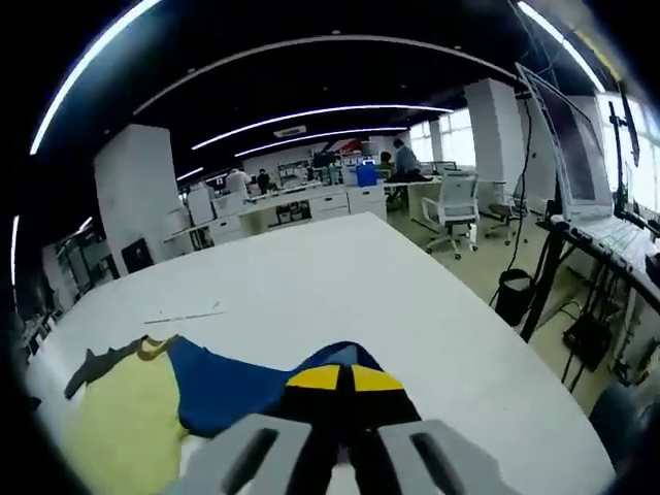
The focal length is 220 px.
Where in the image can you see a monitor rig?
(578, 206)

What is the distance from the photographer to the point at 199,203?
1958 mm

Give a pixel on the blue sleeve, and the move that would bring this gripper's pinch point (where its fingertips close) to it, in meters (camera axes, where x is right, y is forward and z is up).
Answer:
[237,387], offset (-0.144, 0.096, -0.104)

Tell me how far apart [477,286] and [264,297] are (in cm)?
177.3

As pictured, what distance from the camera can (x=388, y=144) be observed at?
583.5 centimetres

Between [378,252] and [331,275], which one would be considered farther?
[378,252]

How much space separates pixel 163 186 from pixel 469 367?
357.7cm

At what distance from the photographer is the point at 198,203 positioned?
1952 mm

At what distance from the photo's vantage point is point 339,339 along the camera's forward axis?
296 millimetres

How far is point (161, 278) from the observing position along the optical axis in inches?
26.39

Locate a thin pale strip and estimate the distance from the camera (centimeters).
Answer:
(186, 318), 39.3 centimeters

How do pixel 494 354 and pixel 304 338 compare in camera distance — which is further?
pixel 304 338

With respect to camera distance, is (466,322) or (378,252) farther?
(378,252)

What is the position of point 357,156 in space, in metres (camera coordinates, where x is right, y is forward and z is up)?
(0.452, 5.477, 2.959)

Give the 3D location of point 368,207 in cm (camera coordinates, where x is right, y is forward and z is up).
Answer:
(29.1, 222.1, 58.4)

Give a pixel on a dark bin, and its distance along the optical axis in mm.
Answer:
(513,294), 1000 mm

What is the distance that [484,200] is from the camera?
279.8cm

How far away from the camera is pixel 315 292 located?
1.407ft

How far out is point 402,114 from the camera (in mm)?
5032

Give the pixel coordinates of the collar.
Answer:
(155,349)

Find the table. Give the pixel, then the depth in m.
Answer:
[340,278], 0.465 m

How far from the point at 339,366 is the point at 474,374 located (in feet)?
0.640

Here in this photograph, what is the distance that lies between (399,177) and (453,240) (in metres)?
0.955
